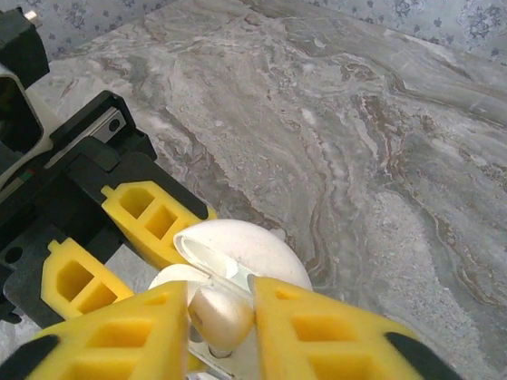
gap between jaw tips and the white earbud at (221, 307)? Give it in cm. 0.5
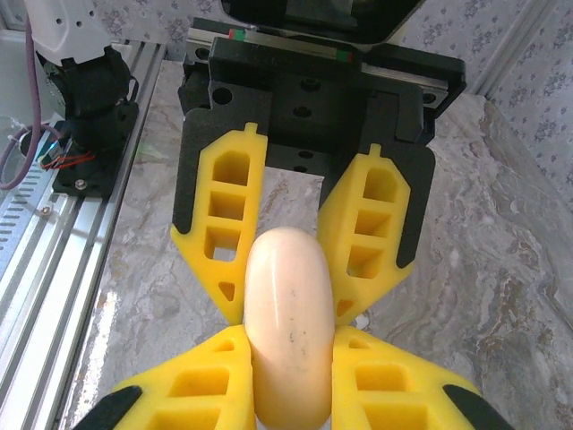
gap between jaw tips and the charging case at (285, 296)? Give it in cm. 2.2
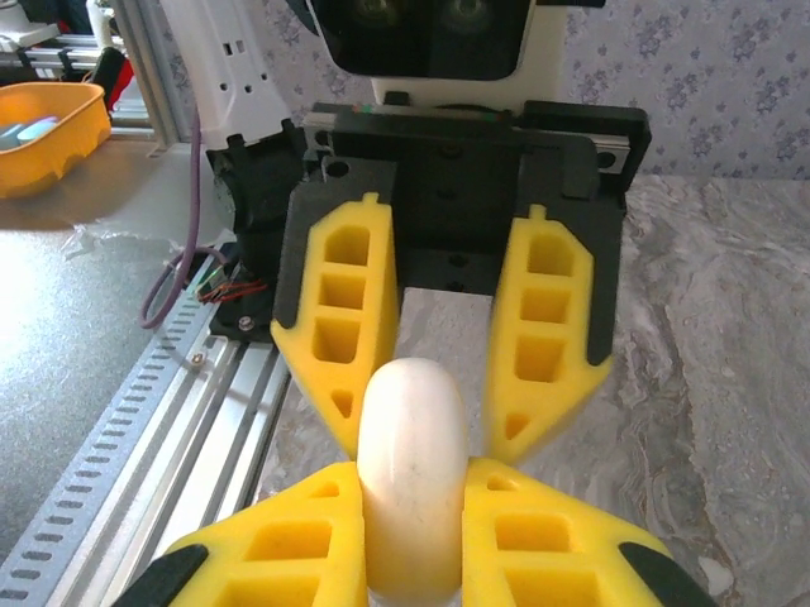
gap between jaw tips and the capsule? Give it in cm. 2.0
